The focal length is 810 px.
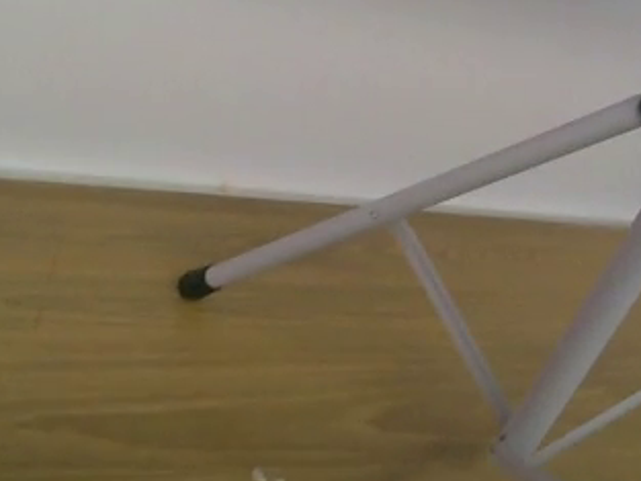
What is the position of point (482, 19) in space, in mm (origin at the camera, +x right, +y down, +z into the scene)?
(127, -174, 626)

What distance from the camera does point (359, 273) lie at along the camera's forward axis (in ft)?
1.94

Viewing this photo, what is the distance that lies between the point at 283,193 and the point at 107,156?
15.0cm

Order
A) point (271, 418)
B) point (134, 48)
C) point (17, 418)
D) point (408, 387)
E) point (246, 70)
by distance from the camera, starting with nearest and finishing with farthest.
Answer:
point (17, 418) < point (271, 418) < point (408, 387) < point (134, 48) < point (246, 70)

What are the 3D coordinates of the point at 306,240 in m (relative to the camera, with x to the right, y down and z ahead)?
(-0.008, 0.000, 0.453)

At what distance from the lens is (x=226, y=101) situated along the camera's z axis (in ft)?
1.99

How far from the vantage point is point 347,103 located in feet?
2.10

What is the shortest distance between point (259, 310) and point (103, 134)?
0.18m

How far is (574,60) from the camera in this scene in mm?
678

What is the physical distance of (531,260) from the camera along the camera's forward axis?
68.2 cm

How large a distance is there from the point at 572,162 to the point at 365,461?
415mm

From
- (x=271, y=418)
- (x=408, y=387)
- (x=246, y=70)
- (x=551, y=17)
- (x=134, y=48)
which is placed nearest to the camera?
(x=271, y=418)

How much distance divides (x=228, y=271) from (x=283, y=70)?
0.617 feet

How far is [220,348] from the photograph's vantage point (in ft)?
1.59

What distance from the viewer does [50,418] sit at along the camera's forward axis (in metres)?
0.41

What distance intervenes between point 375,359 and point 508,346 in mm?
112

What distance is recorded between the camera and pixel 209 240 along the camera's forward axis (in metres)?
0.57

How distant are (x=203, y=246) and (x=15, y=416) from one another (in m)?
0.19

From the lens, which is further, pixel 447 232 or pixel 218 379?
pixel 447 232

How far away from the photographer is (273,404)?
0.46 metres

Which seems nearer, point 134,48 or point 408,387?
point 408,387

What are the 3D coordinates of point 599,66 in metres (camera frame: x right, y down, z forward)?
(0.242, -0.151, 0.691)

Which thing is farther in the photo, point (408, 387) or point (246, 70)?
point (246, 70)
